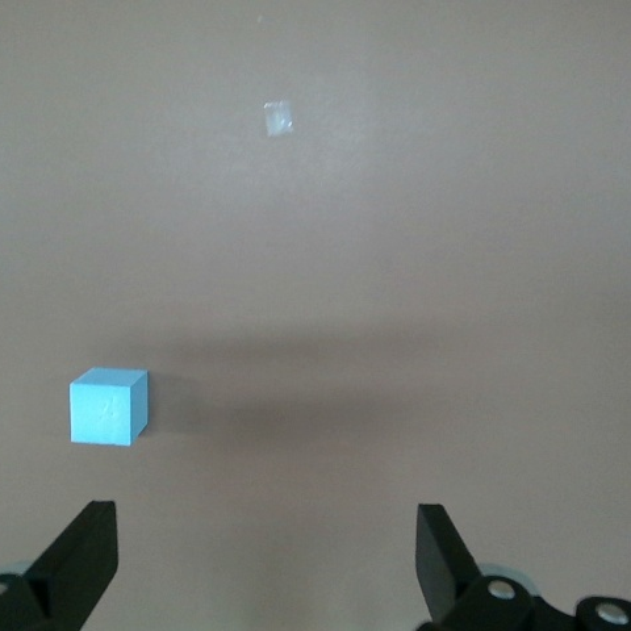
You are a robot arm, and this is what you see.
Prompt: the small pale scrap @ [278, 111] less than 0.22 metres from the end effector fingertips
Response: No.

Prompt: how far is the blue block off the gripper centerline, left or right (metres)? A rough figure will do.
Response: Left by 0.18 metres.

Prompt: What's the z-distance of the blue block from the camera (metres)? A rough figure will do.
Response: About 0.50 metres.

